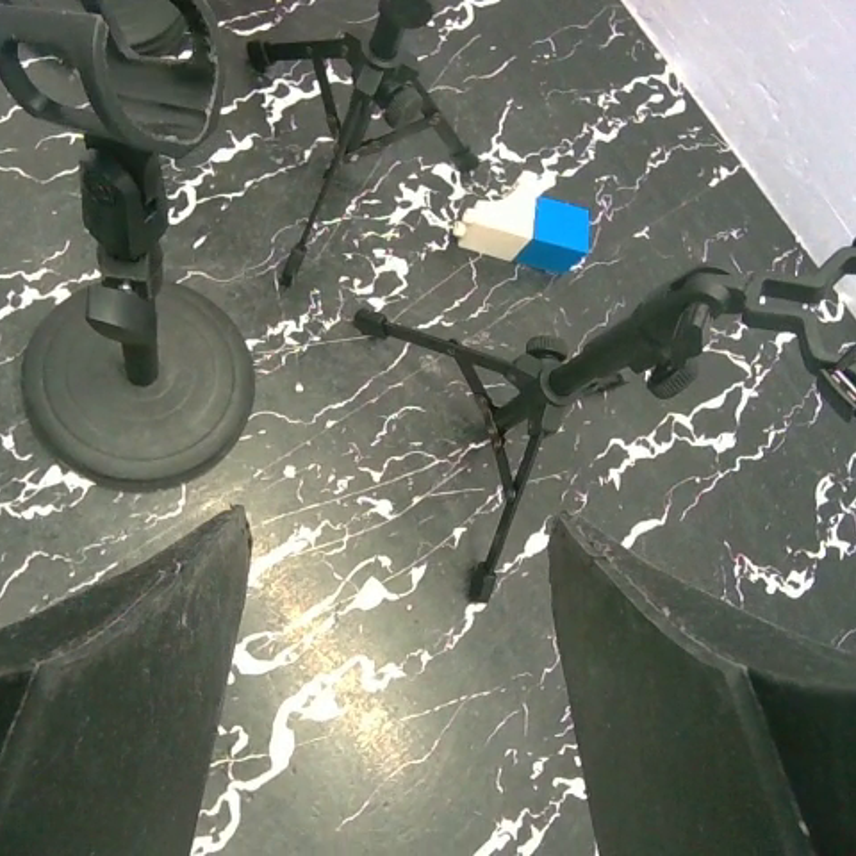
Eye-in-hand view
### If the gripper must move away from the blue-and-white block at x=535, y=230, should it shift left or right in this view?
left

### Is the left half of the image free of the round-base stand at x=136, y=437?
no

